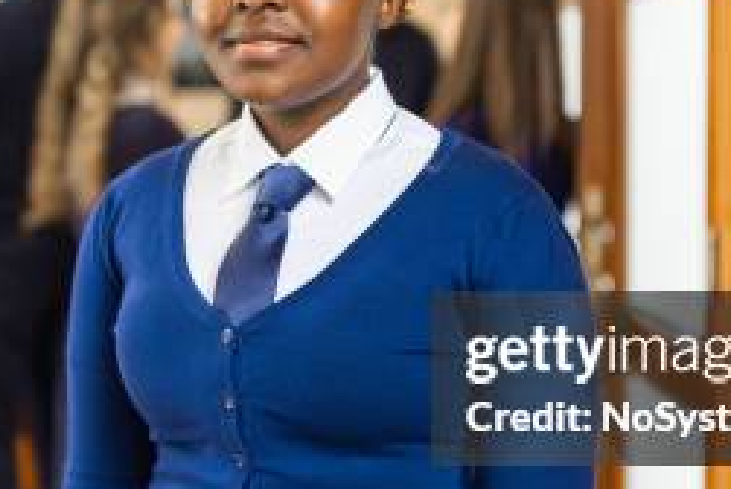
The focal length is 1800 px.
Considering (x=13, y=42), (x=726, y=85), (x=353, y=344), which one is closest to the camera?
(x=353, y=344)

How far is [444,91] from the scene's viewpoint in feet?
10.3

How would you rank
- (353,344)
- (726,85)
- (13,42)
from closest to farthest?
(353,344), (726,85), (13,42)

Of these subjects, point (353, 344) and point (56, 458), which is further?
point (56, 458)

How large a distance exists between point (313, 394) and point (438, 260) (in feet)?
0.41

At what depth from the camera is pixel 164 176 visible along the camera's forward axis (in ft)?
4.40

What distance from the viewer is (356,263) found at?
1.23 m

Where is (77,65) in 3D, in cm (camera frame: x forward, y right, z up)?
(352, -57, 35)

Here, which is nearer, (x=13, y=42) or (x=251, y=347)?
(x=251, y=347)

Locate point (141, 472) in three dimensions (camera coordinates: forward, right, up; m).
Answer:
(1.37, -0.17, -0.17)

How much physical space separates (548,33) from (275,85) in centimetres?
192

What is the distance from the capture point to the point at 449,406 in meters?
1.24

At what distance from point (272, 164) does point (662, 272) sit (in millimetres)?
1592

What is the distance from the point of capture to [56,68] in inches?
139

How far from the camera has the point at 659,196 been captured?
2808 mm

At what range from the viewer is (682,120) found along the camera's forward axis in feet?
8.64

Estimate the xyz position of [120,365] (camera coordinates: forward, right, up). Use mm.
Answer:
(1307, -178, -88)

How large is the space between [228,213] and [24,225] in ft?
8.10

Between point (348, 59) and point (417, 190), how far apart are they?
105 mm

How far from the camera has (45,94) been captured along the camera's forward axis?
11.7 ft

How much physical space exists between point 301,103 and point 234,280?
134 millimetres

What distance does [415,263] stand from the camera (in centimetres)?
123

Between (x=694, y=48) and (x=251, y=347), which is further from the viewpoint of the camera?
(x=694, y=48)
